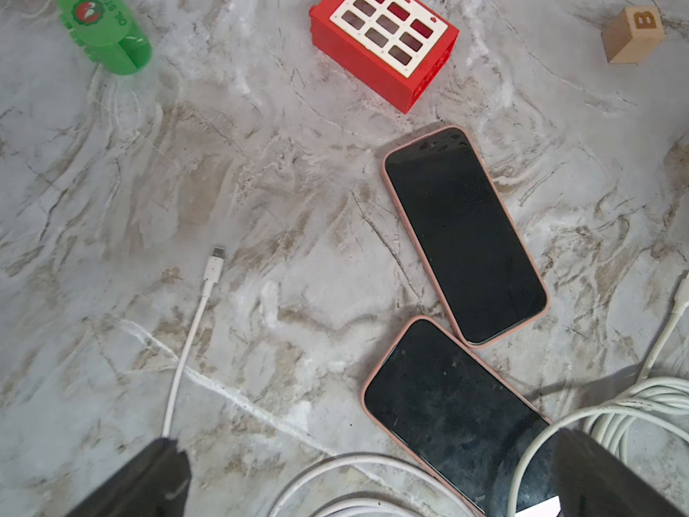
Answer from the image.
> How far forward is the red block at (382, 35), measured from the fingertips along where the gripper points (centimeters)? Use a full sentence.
Moving straight along its axis, the tool tip reaches the level of the red block at (382, 35) after 25.5 cm.
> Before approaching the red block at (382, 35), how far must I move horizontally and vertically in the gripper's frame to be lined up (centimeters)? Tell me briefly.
Move 1.0 cm right and 8.4 cm up.
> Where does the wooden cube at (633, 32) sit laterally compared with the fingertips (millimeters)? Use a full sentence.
The lateral move that lines the hand up with the wooden cube at (633, 32) is 214 mm right.
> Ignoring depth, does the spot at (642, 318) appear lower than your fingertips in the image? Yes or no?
No.
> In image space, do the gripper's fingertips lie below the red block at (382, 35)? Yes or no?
Yes.
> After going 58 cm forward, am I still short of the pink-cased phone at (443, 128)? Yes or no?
no
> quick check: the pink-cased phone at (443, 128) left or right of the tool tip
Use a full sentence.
For alignment with the pink-cased phone at (443, 128), the direction of travel is right.
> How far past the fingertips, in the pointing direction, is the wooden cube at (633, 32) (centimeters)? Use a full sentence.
The remaining forward travel before the fingers are even with the wooden cube at (633, 32) is 28.4 cm.
